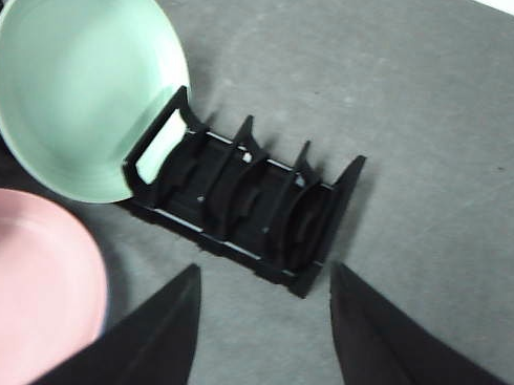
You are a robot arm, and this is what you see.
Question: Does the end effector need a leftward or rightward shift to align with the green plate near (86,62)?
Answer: Left.

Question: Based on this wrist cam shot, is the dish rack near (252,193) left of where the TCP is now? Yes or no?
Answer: Yes.

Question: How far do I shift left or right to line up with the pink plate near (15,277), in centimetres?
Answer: 20.9 centimetres to the left.

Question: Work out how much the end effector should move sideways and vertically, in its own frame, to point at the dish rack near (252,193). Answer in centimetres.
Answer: 1.2 centimetres to the left, 12.2 centimetres down.

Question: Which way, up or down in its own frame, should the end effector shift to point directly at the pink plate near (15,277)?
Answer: Down.

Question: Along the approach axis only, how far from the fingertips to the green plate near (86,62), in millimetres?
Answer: 314 millimetres.

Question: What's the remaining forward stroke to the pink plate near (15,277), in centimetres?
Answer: 23.4 centimetres.

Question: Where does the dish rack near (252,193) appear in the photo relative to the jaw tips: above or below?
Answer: Above.

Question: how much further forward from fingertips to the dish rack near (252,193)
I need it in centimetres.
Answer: 31.8 centimetres.

